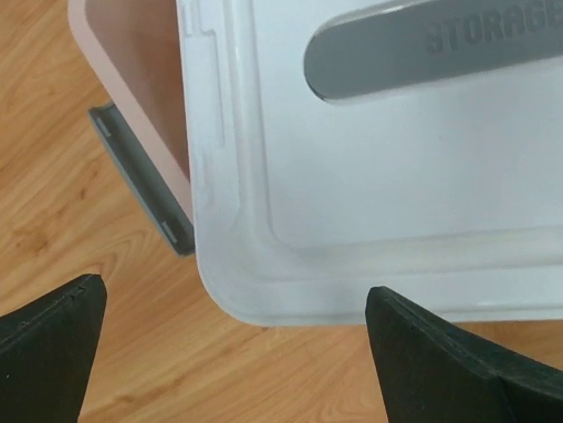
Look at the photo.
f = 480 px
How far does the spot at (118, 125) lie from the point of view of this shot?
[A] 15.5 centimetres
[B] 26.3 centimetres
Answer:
B
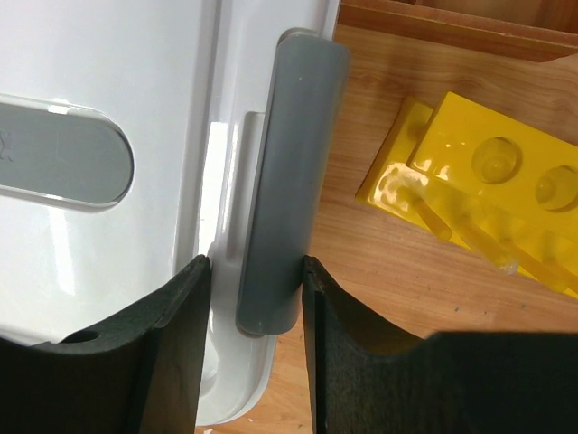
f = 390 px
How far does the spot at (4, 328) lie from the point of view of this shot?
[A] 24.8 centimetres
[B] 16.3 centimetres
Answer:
B
